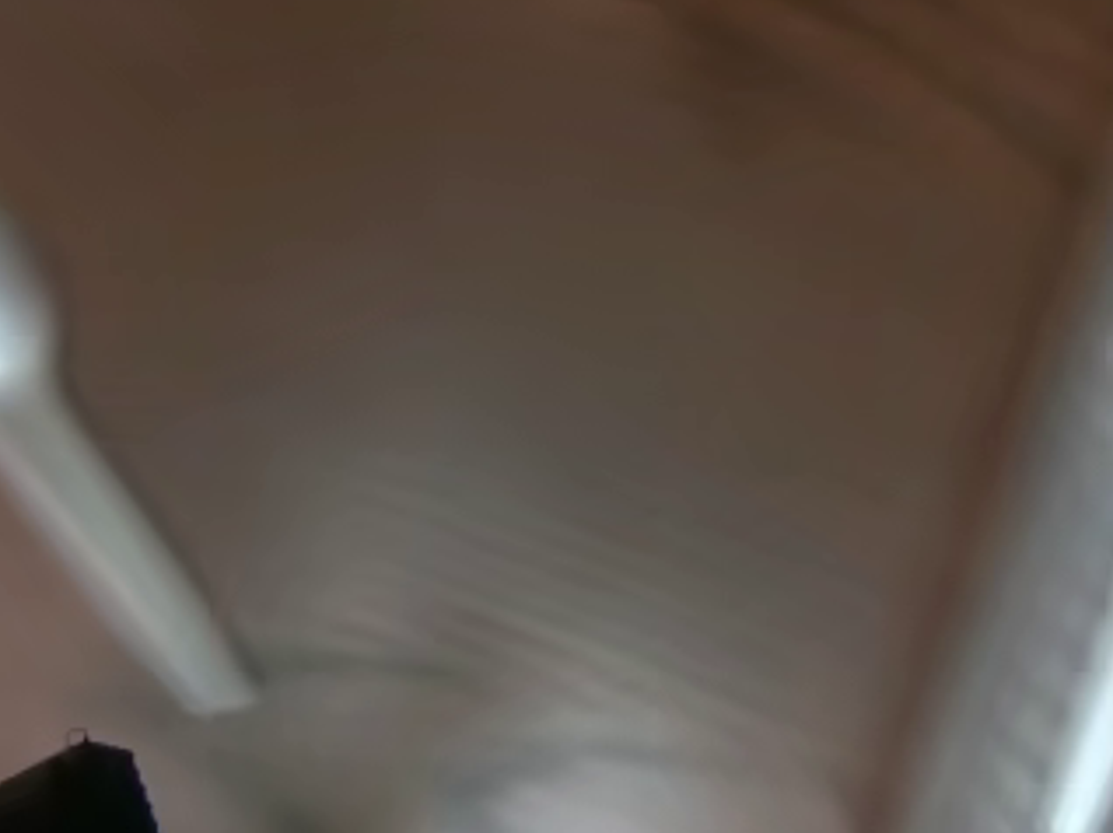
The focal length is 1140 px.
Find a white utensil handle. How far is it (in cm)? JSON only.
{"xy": [22, 425], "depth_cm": 30.9}
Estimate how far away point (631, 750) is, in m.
0.327
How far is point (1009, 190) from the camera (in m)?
0.305
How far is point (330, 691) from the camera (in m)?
0.323
